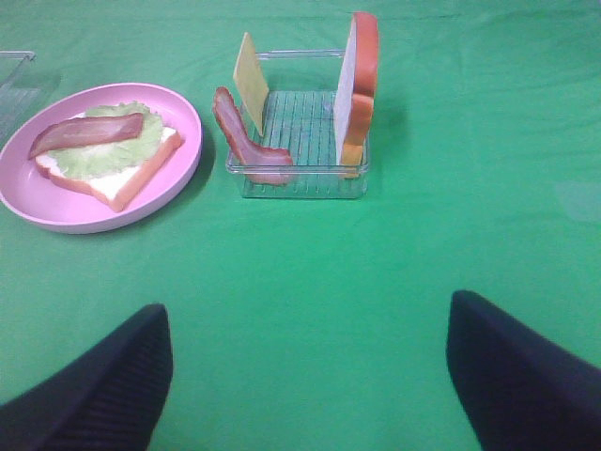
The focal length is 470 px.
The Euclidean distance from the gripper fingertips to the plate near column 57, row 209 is 42.6 cm.
